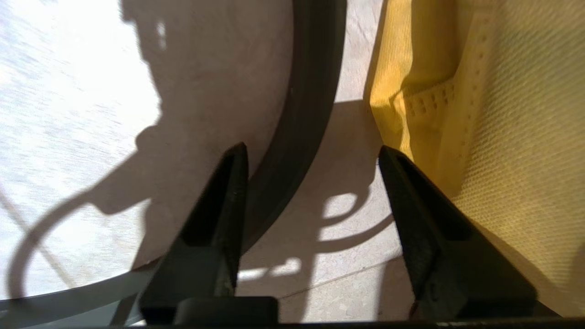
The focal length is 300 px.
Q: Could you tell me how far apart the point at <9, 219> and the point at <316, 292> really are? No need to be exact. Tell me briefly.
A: Looks like 17 cm.
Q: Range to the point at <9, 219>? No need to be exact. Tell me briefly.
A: 12 cm or so.
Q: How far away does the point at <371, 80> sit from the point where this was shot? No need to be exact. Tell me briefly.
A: I'd say 14 cm.
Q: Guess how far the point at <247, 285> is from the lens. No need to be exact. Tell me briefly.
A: It's 19 cm away.
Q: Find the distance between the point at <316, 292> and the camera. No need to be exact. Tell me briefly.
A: Its depth is about 21 cm.
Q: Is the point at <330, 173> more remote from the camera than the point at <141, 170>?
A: Yep
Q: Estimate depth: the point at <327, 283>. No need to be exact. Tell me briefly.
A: Close to 21 cm.
